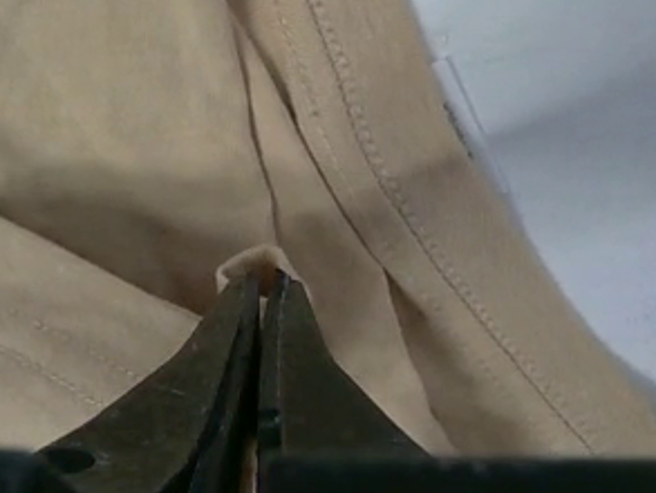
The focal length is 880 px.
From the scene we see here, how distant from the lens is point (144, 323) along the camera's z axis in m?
0.197

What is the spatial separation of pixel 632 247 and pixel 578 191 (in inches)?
0.64

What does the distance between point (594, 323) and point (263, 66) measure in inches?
3.46

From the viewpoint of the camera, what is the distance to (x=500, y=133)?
17.5 centimetres

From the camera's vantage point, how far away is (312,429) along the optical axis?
86 millimetres

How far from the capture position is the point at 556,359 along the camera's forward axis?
7.54 inches

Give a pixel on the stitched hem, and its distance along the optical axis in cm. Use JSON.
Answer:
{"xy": [348, 84], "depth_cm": 17.4}

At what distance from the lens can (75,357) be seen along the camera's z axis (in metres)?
0.202

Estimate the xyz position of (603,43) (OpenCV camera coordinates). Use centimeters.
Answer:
(5.2, -3.8, 16.5)

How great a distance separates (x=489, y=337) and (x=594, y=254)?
2.8 cm

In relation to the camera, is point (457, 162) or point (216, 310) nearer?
point (216, 310)

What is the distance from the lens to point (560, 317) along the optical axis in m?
0.188

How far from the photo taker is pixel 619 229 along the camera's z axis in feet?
0.589

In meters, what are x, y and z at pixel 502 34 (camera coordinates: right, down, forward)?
(0.033, -0.040, 0.167)

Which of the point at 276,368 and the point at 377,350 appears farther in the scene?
the point at 377,350

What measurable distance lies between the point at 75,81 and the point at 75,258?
4.0 centimetres

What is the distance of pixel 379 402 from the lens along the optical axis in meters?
0.191

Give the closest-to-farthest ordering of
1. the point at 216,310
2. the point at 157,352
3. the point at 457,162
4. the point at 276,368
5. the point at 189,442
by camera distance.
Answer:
1. the point at 189,442
2. the point at 276,368
3. the point at 216,310
4. the point at 457,162
5. the point at 157,352
